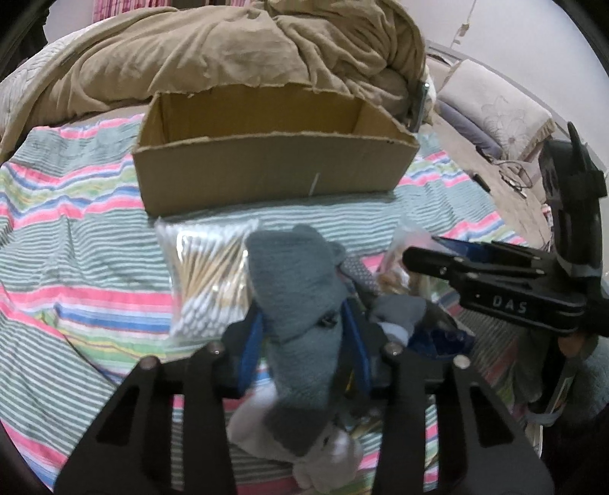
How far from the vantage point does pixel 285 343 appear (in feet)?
0.34

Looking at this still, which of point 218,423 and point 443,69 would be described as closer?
point 218,423

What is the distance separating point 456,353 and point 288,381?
0.495 ft

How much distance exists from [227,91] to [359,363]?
25.6cm

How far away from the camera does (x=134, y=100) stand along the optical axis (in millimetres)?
320

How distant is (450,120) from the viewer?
0.94 meters

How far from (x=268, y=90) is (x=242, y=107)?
1.33 inches

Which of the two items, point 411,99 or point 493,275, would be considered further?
point 411,99

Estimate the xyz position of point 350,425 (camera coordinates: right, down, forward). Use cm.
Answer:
(3.2, 12.2, 12.3)

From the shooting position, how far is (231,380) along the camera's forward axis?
0.07 meters

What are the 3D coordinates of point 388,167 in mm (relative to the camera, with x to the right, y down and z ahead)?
(81, -76, 205)

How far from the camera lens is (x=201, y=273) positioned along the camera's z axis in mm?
127

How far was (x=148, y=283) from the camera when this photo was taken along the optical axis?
0.14 meters

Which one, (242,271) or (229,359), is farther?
(242,271)

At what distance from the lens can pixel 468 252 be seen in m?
0.17

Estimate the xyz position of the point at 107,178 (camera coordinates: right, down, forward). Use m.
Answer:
(-0.218, -0.075, 0.183)

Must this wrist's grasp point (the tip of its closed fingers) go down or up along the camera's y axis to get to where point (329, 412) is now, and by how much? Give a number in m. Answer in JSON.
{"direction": "down", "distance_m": 0.050}

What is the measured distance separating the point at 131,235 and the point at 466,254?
0.906ft

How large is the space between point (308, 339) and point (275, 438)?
0.06m

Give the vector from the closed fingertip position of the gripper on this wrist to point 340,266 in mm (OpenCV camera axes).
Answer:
(27, -20, 35)

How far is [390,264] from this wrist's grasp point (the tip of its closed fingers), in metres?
0.09

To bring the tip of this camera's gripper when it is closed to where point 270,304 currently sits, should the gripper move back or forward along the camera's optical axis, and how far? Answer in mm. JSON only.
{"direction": "back", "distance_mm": 27}

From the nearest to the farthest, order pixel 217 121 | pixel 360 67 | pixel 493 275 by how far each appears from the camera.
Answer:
pixel 493 275, pixel 217 121, pixel 360 67

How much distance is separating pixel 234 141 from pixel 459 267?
0.16 m

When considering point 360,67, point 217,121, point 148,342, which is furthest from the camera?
point 360,67

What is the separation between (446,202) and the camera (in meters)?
0.26

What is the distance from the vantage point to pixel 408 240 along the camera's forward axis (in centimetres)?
19.9
